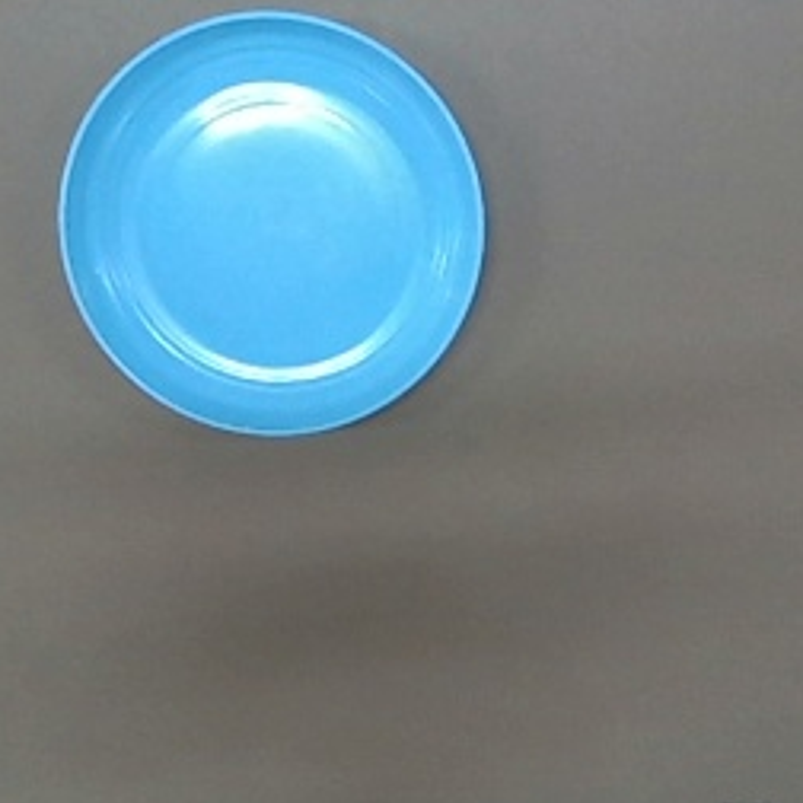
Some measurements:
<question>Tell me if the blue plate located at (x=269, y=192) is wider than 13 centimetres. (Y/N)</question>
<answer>Y</answer>
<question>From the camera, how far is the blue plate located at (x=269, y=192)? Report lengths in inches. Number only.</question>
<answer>23</answer>
